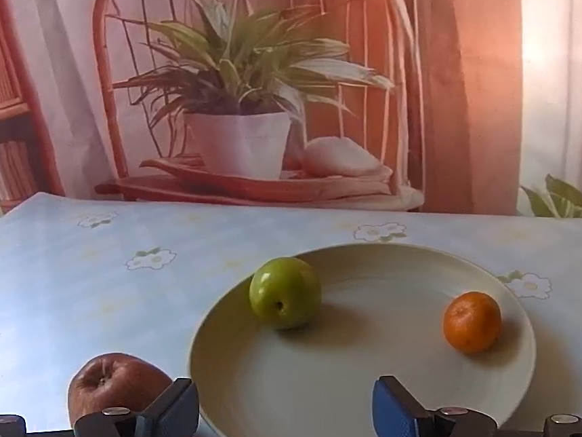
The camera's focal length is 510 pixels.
Operator: Measured horizontally, which side edge of the photo is a longer distance from the small orange @ (471, 322): left or right?
Robot: left
Operator: Is the small orange @ (471, 322) lost if only the right half of the frame is kept?
Robot: no
